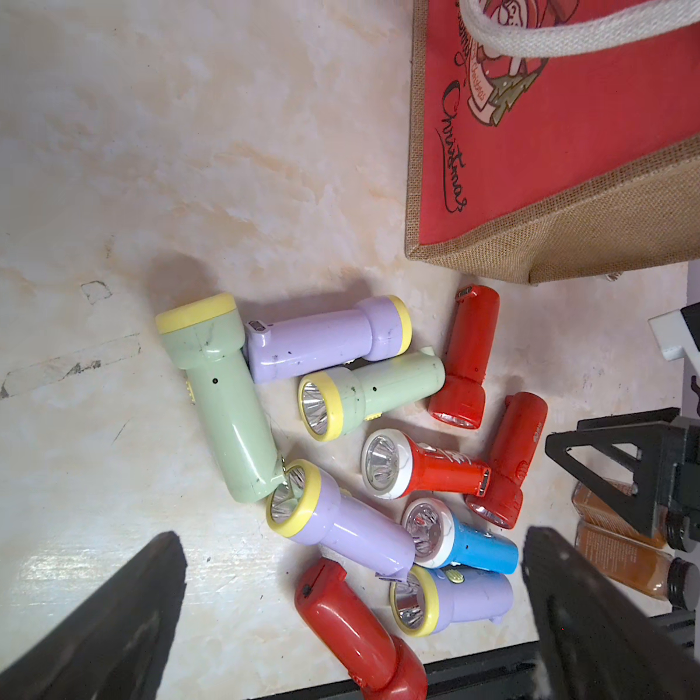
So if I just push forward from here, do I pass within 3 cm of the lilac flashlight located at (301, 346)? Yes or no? no
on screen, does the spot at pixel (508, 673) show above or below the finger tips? In the frame, the spot at pixel (508, 673) is below the finger tips.
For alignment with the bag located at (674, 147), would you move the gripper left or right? It's right for the bag located at (674, 147).
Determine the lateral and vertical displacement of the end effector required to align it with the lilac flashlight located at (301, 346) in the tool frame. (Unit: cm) You'd move 3.2 cm left and 3.2 cm down.
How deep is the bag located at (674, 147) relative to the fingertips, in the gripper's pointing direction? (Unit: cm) The bag located at (674, 147) is 14.8 cm ahead.
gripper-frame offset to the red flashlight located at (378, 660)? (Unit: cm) It's 2.0 cm right, 22.7 cm down and 8.7 cm forward in the gripper's frame.
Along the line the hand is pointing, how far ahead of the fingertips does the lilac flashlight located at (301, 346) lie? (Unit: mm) 163 mm or so.
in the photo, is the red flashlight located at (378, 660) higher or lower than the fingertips In the photo, the red flashlight located at (378, 660) appears lower than the fingertips.
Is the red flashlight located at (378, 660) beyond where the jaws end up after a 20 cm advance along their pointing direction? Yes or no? no
